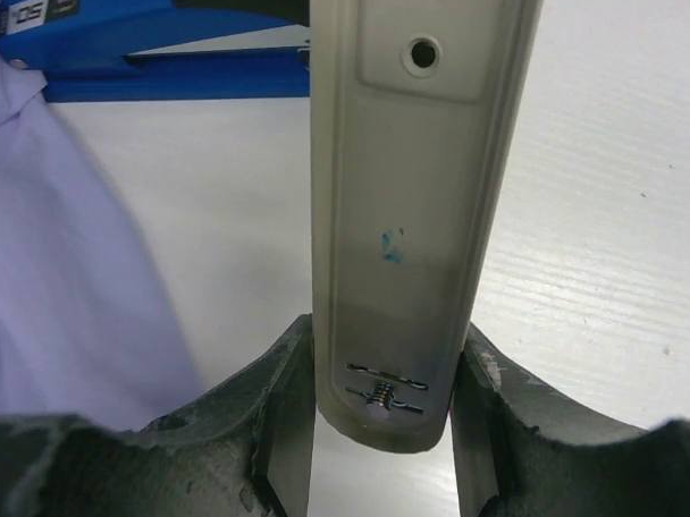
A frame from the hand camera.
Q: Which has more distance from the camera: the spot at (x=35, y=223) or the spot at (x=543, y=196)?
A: The spot at (x=543, y=196).
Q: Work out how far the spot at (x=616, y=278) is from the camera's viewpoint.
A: 20.4 centimetres.
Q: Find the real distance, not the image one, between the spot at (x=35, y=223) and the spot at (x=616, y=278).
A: 22.9 centimetres.
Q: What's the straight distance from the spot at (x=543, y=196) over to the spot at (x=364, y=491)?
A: 14.7 centimetres.
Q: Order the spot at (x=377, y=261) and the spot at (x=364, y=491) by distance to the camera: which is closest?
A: The spot at (x=377, y=261).
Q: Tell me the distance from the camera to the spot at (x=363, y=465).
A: 19.5 centimetres.
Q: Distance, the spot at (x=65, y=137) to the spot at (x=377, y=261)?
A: 18.0 centimetres.
